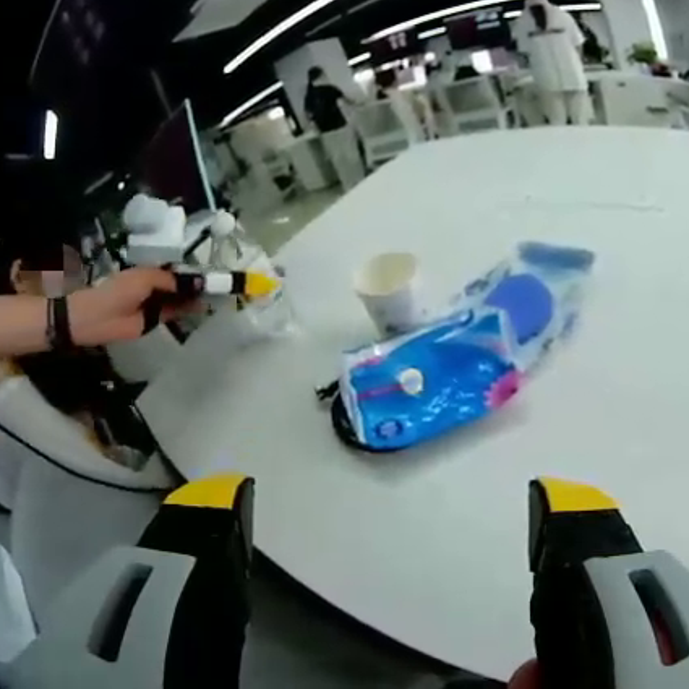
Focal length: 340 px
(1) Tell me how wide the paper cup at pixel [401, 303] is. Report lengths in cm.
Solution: About 5.1 cm across.
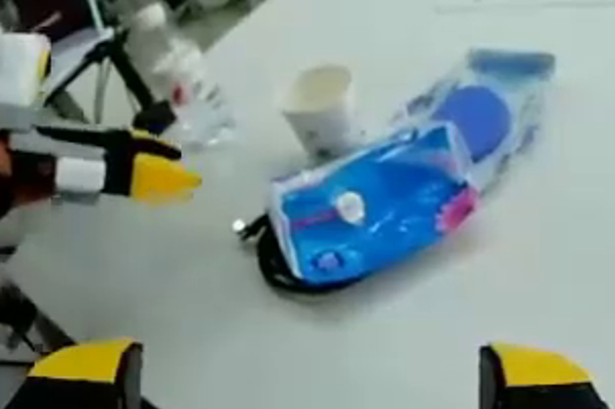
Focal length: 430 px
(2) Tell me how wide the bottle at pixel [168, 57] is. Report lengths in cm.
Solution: About 6.8 cm across.
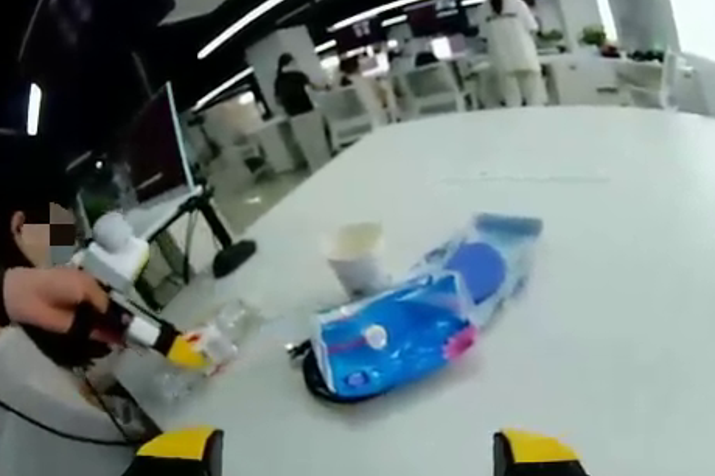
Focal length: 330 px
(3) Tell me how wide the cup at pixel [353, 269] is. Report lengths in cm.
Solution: About 5.1 cm across.
